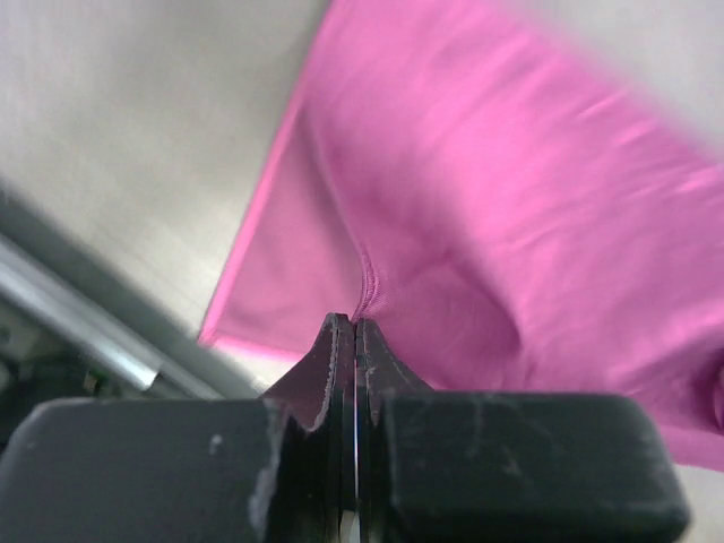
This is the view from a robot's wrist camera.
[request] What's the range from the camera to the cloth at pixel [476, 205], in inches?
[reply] That's 10.6 in.
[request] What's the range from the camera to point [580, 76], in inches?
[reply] That's 9.8 in.
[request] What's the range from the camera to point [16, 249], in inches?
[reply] That's 9.5 in.
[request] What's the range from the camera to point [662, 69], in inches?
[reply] That's 10.1 in.
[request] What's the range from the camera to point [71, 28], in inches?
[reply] That's 7.6 in.
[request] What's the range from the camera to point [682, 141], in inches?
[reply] That's 11.0 in.
